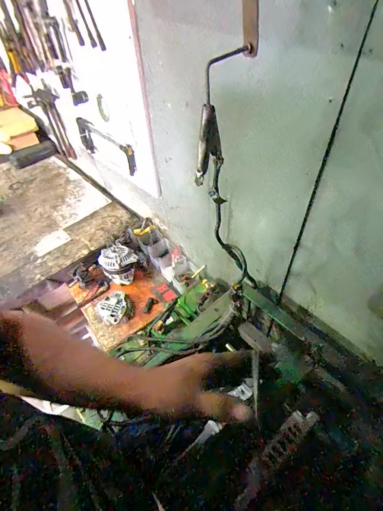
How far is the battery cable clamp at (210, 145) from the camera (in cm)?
41.3
